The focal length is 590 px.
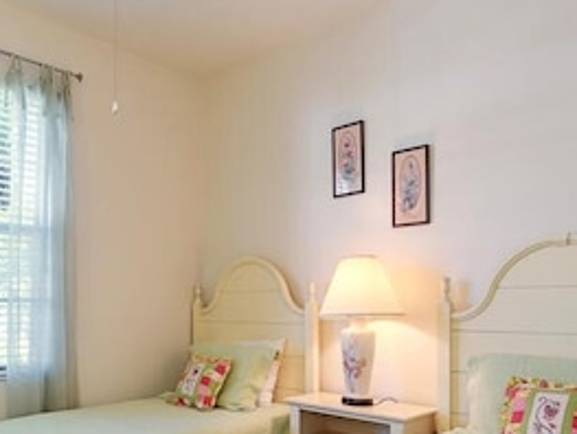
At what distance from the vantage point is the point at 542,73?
2.87 m

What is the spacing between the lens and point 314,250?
11.3 feet

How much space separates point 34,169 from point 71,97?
502 mm

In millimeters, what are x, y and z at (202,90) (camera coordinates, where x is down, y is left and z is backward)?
(-827, 612, -4108)

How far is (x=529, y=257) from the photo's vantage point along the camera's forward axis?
8.98 ft

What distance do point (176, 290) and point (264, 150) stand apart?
1.03 metres

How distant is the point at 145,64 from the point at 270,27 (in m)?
0.81

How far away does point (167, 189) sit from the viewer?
3754 mm

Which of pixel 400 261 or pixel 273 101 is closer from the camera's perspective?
pixel 400 261

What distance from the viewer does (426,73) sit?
3.17 metres

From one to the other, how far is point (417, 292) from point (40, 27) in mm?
2381

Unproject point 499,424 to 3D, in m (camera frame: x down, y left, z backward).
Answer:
(0.78, -0.75, -2.33)

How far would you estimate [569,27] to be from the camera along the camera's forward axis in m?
2.83

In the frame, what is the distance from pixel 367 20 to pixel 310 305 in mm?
1514

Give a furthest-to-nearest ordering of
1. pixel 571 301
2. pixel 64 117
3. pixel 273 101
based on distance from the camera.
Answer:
pixel 273 101 > pixel 64 117 > pixel 571 301

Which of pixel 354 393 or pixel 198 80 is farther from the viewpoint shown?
pixel 198 80

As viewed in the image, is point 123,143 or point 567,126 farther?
point 123,143

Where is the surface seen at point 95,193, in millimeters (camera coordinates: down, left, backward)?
(-130, 1112, -3282)

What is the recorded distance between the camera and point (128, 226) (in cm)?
345

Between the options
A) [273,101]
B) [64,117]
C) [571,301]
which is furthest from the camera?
[273,101]

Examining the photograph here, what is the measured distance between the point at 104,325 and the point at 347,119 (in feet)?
5.75

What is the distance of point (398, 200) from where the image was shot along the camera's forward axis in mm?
3158

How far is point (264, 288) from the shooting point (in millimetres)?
3530
